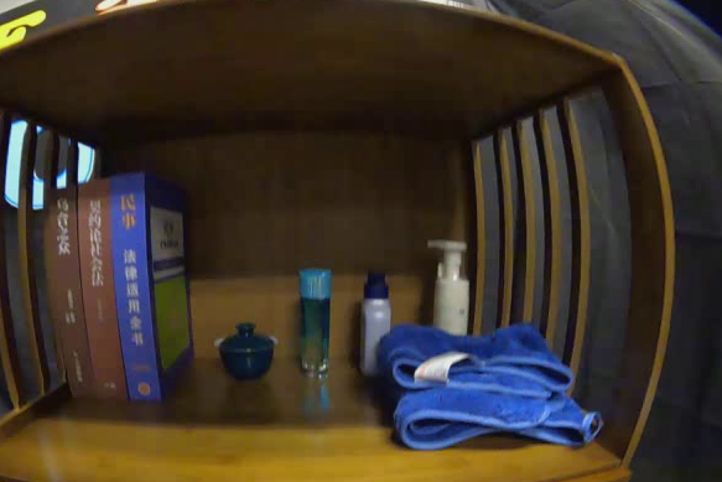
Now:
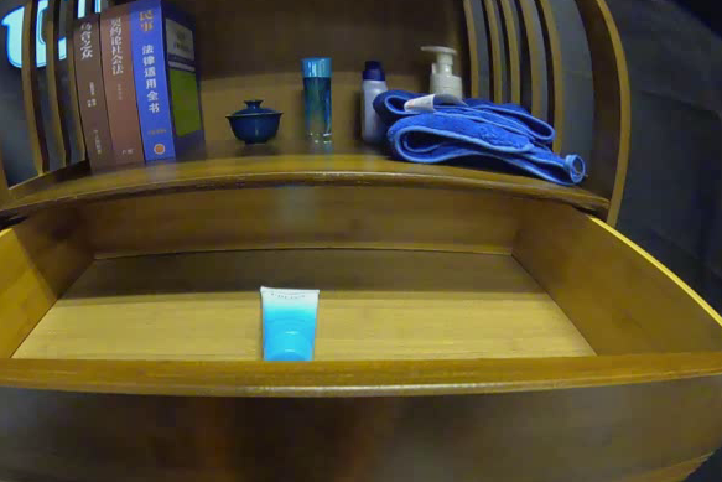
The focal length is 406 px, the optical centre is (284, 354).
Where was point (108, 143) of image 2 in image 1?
[89, 371]
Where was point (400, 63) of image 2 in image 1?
[402, 259]
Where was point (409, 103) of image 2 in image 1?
[419, 371]
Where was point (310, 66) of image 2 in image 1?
[308, 281]
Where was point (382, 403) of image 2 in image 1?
moved
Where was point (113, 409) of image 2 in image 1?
moved
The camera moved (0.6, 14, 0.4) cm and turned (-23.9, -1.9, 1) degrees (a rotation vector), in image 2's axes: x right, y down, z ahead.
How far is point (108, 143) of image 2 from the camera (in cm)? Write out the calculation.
Match in image 1: (89, 371)
Lens distortion: too large to triangulate
Estimated depth: about 38.5 cm
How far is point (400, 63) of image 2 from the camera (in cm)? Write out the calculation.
Match in image 1: (402, 259)
Lens distortion: too large to triangulate
Estimated depth: about 42.5 cm
